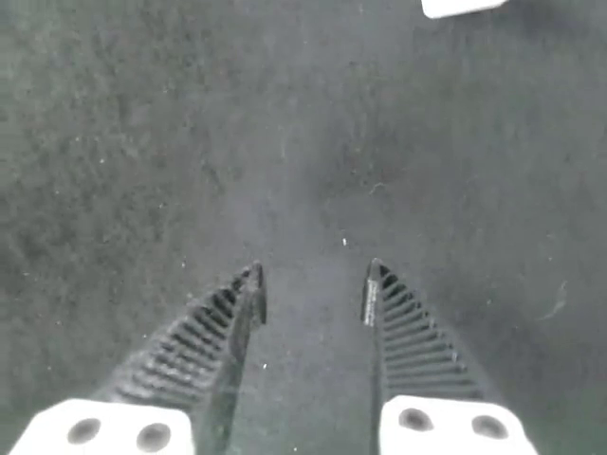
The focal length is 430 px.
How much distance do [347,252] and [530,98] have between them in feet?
0.276

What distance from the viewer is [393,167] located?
0.156 m

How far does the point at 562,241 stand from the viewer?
0.157 meters

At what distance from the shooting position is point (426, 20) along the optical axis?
15.0cm

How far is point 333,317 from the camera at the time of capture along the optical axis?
16.2cm

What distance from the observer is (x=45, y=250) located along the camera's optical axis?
6.39 inches

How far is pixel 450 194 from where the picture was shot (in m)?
0.156

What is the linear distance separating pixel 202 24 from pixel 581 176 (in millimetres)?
145

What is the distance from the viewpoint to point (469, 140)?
15.4cm

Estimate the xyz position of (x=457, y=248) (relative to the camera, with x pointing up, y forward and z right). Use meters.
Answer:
(-0.010, 0.158, 0.058)

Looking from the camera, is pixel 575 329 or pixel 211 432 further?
pixel 575 329

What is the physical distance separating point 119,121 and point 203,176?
0.036 metres

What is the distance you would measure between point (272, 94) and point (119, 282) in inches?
3.55

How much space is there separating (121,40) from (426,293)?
5.63 inches

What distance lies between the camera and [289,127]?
15.6cm

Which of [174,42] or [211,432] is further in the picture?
[174,42]

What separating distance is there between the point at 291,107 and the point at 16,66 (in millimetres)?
100

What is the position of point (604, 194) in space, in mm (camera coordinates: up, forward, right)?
(10, 155, 110)

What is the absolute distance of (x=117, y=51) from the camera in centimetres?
15.4

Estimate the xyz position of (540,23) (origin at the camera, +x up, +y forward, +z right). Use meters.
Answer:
(0.069, 0.149, 0.084)
